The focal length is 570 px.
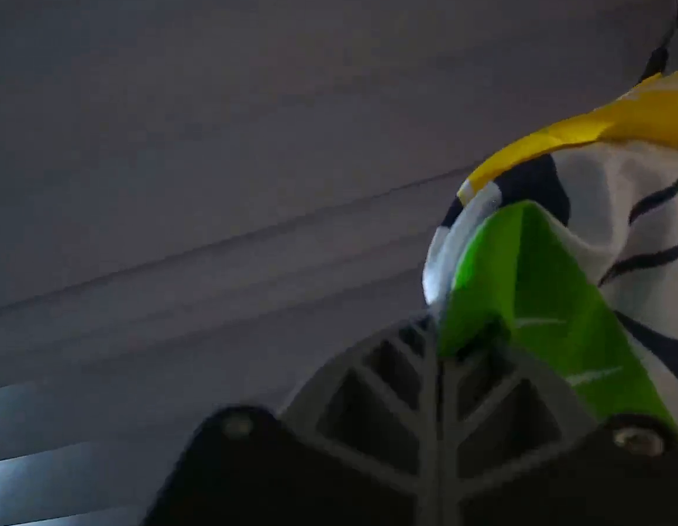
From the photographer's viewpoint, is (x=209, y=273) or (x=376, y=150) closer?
(x=376, y=150)

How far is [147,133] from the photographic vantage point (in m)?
0.881

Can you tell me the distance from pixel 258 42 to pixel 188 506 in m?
0.819

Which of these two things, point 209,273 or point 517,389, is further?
point 209,273

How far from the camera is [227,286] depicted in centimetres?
104.4

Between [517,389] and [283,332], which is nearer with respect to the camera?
[517,389]

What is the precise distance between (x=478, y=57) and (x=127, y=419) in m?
0.969

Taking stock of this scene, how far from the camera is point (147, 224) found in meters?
0.971

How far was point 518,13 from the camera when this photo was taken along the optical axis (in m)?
0.791

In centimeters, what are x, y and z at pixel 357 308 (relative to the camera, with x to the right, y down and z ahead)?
(3.1, 8.8, 108.2)

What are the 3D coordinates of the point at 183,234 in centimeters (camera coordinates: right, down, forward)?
(-26.0, -4.4, 98.5)

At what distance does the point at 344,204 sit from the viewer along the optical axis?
3.169ft

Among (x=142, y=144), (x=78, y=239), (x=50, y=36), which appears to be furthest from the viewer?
(x=78, y=239)

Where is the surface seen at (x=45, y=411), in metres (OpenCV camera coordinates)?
(-0.585, 0.302, 1.198)

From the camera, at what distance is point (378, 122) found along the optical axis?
2.906 ft

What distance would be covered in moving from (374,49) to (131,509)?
1174mm

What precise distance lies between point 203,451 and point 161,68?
2.759 feet

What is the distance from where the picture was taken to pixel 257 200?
37.55 inches

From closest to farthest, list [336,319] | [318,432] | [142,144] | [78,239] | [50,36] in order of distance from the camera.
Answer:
1. [318,432]
2. [50,36]
3. [142,144]
4. [78,239]
5. [336,319]

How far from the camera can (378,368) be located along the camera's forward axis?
0.348 feet

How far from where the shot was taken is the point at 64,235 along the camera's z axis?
0.976 metres

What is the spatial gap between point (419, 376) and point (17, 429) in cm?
135.7

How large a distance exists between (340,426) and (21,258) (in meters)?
1.058
